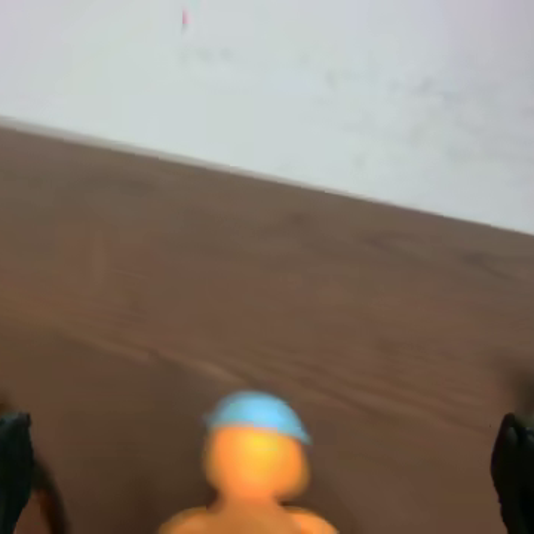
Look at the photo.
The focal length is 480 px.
Is the blue cap less than 30 centimetres from the gripper's fingertips?
=> Yes
